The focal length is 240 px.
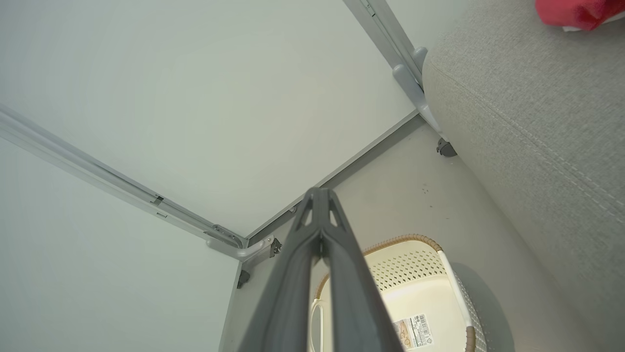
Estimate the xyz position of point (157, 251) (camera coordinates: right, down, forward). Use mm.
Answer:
(-576, 213, 861)

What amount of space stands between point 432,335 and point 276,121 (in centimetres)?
73.9

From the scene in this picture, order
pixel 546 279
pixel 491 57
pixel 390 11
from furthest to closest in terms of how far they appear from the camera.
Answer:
pixel 390 11, pixel 546 279, pixel 491 57

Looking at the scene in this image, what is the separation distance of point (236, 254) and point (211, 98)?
2.223ft

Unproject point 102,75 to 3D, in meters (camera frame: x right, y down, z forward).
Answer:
(-0.650, -0.363, 0.697)

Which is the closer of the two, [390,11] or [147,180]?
[390,11]

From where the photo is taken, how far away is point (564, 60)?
0.675ft

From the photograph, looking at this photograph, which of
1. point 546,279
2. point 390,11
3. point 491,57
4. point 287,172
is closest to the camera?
point 491,57

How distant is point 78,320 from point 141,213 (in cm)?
39.3

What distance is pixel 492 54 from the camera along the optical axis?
28.6 cm

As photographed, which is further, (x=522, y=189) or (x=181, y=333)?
(x=181, y=333)

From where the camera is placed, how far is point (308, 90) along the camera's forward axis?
75.3cm

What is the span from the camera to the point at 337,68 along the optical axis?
711 millimetres

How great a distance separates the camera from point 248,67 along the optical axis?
0.705m

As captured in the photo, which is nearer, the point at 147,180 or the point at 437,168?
the point at 437,168

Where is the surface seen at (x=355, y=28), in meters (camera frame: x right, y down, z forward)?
(0.114, -0.453, 0.645)

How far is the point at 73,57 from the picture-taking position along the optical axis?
0.661m

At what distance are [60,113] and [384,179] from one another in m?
1.151

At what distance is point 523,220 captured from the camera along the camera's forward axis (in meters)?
0.266

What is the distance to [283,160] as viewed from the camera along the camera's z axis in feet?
3.019

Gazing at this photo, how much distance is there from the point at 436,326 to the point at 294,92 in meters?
0.730

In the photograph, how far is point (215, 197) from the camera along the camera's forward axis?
103.8 cm

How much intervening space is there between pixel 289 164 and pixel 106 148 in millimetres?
693
